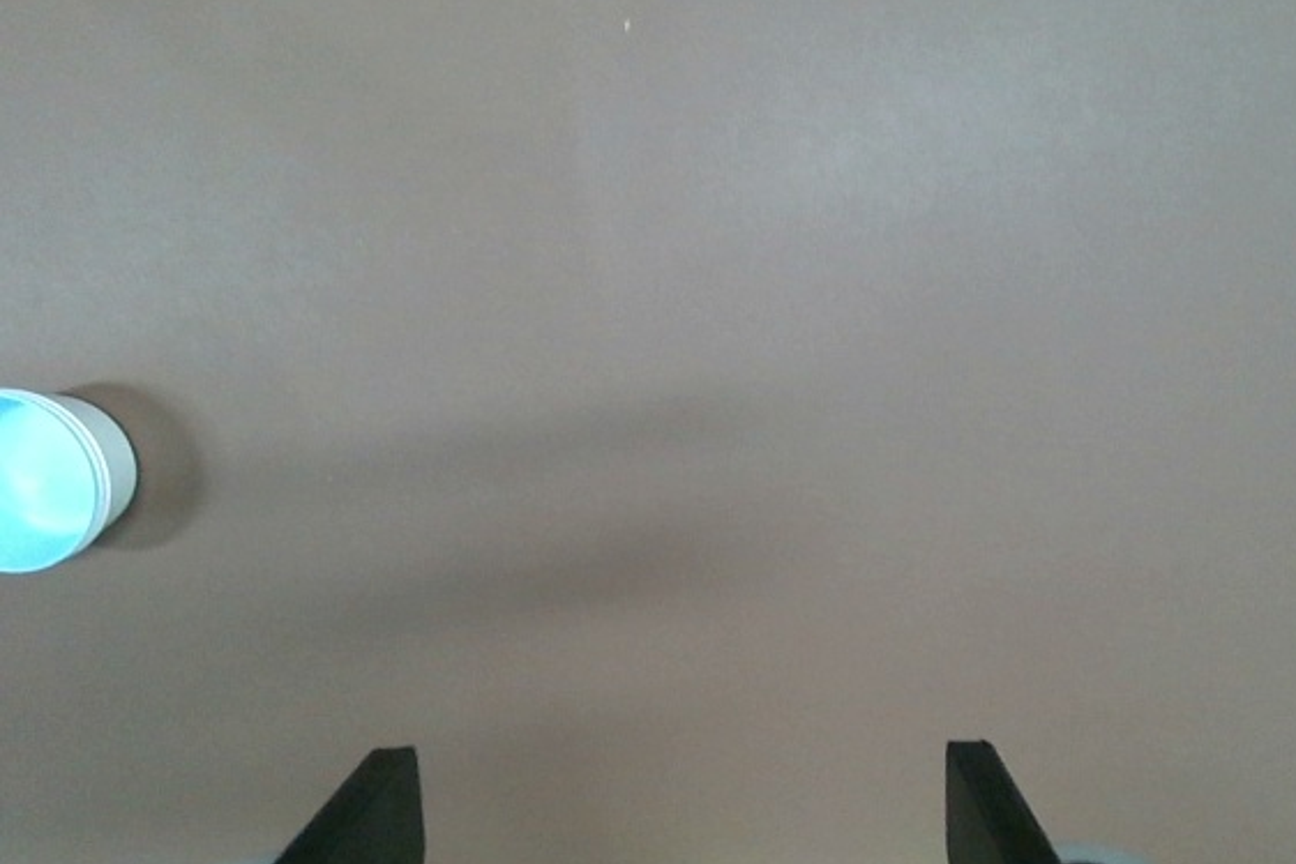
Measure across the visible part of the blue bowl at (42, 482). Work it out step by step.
Physical size ≈ 10.7 cm
Opposite edges: (69, 397), (69, 558)
Size in pixels = 558 - 397 = 161 px
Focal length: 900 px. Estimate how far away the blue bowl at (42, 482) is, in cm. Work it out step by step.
Depth = focal length × physical size / size in pixels = 900 × 10.7 / 161 = 59.8 cm
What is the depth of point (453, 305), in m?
0.60
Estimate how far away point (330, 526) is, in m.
0.64
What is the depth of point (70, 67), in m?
0.58
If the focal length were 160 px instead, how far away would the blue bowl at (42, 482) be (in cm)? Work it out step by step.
Depth = focal length × physical size / size in pixels = 160 × 10.7 / 161 = 10.6 cm
